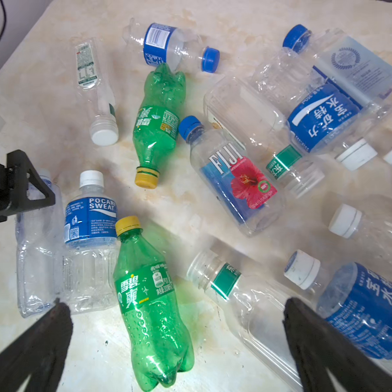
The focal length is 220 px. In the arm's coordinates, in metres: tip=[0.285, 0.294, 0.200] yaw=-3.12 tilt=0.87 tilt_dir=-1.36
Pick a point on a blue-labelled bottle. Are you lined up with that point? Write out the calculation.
Blue-labelled bottle: at (90, 238)
Going straight down, the gripper lands at: (207, 293)
Gap right in the picture: about -0.128 m
Gap up in the picture: about 0.056 m
Picture right, in the arm's axes = (cos(yaw), sin(yaw)) = (cos(-3.12), sin(-3.12)) = (-1.000, -0.022)
Picture up, in the arm's axes = (-sin(yaw), cos(yaw)) = (0.022, -1.000)
Move = gap right * picture right + gap up * picture up = -0.128 * (-1.000, -0.022) + 0.056 * (0.022, -1.000) = (0.129, -0.053) m
Goal = tip + move = (0.285, 0.294) + (0.129, -0.053) = (0.414, 0.241) m
Distance to move = sqrt(0.129^2 + (-0.053)^2) = 0.139 m
Lined up (within 0.02 m)? 0.139 >= 0.02, so no
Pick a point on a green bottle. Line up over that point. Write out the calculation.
Green bottle: at (150, 306)
Going straight down, the gripper lands at: (207, 293)
Gap right in the picture: about -0.054 m
Gap up in the picture: about -0.010 m
Picture right, in the arm's axes = (cos(yaw), sin(yaw)) = (cos(-3.12), sin(-3.12)) = (-1.000, -0.022)
Picture up, in the arm's axes = (-sin(yaw), cos(yaw)) = (0.022, -1.000)
Move = gap right * picture right + gap up * picture up = -0.054 * (-1.000, -0.022) + (-0.010) * (0.022, -1.000) = (0.054, 0.011) m
Goal = tip + move = (0.285, 0.294) + (0.054, 0.011) = (0.339, 0.305) m
Distance to move = sqrt(0.054^2 + 0.011^2) = 0.055 m
Already lined up (within 0.02 m)? 0.055 >= 0.02, so no
